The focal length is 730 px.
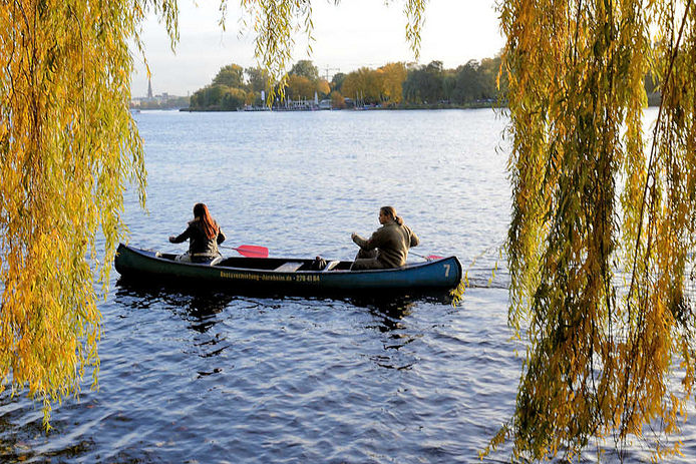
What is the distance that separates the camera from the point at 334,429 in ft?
30.3

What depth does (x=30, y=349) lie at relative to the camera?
4.98 metres

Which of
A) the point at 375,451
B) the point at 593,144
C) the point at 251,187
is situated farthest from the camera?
the point at 251,187

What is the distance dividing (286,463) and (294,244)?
14711mm

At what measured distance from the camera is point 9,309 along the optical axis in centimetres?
487

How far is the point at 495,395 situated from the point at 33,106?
7632mm

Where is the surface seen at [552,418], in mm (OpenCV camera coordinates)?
(1184, 1082, 4345)

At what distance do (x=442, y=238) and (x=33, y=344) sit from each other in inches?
774

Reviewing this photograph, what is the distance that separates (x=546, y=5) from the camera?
4410mm

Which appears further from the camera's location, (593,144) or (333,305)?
(333,305)

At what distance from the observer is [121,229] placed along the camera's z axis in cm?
594

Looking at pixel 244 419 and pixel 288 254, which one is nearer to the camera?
pixel 244 419

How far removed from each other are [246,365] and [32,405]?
10.8 ft

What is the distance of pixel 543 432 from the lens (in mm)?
4459

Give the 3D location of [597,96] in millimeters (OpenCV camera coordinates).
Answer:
(1327, -724, 3908)

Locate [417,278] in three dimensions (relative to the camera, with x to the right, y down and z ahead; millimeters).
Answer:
(1413, 933, 14972)

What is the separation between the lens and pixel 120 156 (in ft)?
18.0

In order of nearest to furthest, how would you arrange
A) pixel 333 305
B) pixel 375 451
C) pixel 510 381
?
1. pixel 375 451
2. pixel 510 381
3. pixel 333 305

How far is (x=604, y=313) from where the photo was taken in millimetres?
4146

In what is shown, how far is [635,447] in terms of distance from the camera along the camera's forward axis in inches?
335

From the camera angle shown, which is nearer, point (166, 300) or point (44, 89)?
point (44, 89)

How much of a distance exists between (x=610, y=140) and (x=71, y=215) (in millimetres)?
3596

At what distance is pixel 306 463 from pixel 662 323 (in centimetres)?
507
